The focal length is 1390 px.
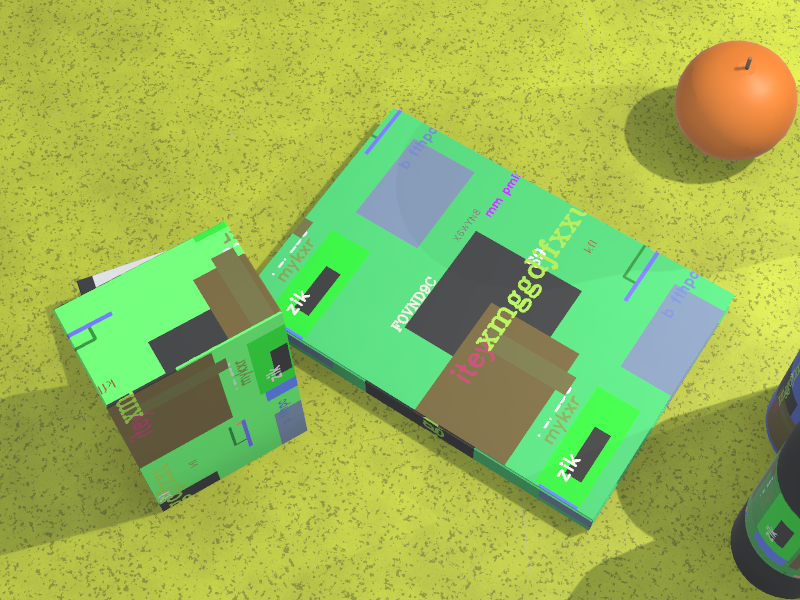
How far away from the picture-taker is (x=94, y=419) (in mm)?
812

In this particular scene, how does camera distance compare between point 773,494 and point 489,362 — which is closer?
point 773,494

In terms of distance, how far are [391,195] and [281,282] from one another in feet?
0.29

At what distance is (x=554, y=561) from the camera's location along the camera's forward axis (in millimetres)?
770

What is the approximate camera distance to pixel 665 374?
0.80 metres

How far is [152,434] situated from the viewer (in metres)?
0.70

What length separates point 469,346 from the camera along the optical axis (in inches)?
31.89

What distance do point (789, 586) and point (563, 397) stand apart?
0.16m

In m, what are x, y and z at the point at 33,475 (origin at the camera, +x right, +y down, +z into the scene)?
(-0.211, 0.101, 0.797)

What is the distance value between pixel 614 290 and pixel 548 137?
0.12 m

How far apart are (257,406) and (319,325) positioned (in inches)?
3.67

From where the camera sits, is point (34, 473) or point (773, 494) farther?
point (34, 473)

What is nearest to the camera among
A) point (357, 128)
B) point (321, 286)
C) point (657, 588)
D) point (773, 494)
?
point (773, 494)

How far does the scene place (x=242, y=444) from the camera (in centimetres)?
77.0

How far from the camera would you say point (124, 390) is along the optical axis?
2.129 feet

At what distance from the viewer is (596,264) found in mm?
833

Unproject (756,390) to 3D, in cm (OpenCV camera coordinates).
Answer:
(20.9, 5.3, 81.3)
